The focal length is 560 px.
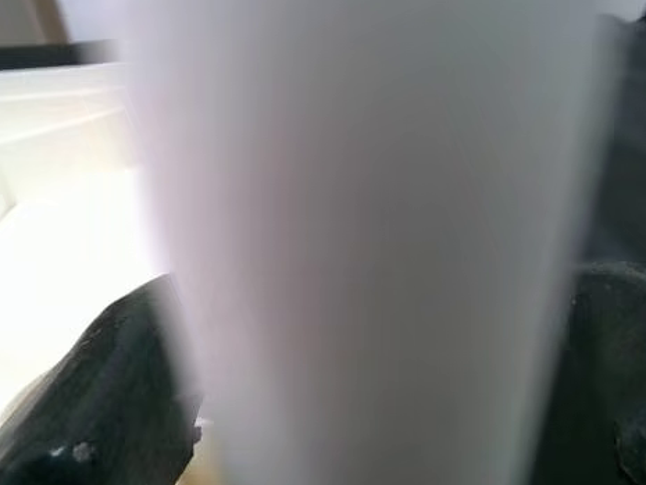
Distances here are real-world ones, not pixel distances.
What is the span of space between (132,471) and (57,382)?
0.53 inches

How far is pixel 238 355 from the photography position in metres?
0.067

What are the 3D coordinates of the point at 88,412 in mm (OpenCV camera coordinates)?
(-25, 18, 62)

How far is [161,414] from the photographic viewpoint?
0.070 metres

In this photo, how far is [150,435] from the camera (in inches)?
2.72

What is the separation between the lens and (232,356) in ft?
0.221

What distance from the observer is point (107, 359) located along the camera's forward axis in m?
0.066

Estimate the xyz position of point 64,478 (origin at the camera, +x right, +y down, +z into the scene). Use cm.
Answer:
(-2.7, 2.4, 5.9)

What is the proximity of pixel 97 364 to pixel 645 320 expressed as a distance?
2.55 inches

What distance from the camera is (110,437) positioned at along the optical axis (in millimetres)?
63

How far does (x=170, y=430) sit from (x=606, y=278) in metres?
0.060

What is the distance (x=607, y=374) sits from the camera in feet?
0.231

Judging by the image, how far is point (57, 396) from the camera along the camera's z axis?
0.064 meters

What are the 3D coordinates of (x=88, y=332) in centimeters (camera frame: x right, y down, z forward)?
(-3.0, 1.2, 7.4)

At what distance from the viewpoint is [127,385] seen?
65mm
